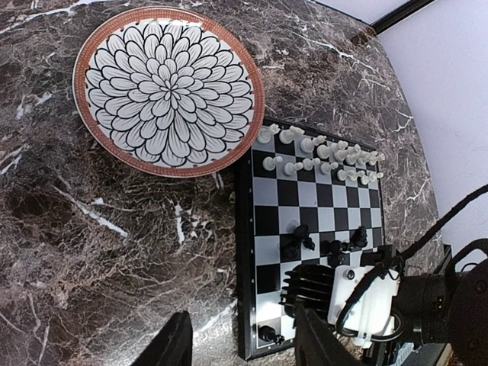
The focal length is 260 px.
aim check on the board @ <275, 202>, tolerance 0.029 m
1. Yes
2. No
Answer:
2
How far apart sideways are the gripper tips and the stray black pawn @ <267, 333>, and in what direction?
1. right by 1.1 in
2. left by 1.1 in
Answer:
1
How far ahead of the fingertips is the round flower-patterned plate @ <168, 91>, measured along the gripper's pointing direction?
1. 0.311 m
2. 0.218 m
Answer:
2
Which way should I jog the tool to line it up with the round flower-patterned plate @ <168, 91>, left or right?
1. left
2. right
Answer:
1
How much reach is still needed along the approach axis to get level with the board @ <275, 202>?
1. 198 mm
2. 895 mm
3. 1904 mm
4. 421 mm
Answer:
1
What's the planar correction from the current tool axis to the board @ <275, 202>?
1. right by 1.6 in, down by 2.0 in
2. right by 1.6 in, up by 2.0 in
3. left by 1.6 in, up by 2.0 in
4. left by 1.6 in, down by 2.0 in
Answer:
1
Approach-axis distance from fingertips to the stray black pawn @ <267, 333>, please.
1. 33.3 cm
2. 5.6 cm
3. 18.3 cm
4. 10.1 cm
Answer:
4
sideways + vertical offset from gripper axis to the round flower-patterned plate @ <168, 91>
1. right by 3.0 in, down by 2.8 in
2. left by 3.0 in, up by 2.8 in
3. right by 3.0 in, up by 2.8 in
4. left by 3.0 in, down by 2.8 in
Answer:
2
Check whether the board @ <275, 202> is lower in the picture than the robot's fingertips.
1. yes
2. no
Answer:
2
